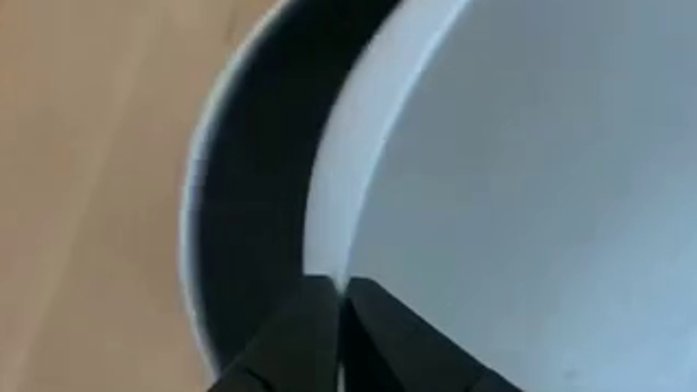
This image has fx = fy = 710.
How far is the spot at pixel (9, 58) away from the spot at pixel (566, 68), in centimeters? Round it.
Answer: approx. 16 cm
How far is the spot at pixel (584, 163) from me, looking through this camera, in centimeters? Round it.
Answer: approx. 15 cm
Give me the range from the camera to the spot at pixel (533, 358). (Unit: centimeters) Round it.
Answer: approx. 15 cm
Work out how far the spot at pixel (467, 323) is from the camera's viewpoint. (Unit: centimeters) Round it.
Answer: approx. 14 cm
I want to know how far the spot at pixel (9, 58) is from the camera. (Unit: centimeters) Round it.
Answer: approx. 20 cm
